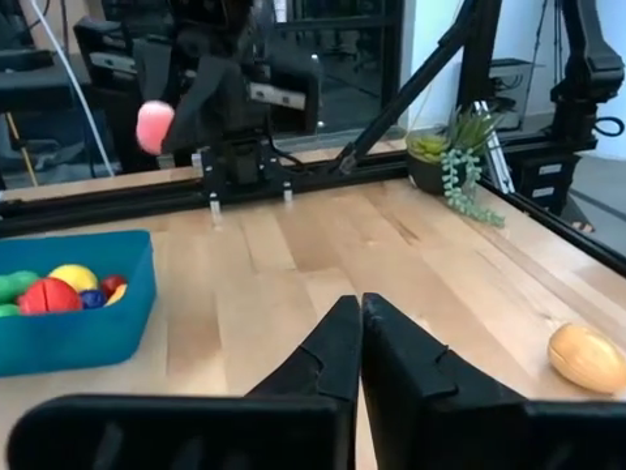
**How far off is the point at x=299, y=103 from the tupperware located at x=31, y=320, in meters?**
Best guess: 0.264 m.

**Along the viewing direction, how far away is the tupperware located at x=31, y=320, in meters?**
0.321 m, roughly.

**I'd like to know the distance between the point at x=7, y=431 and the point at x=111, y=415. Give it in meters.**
Roughly 0.363 m in a straight line.

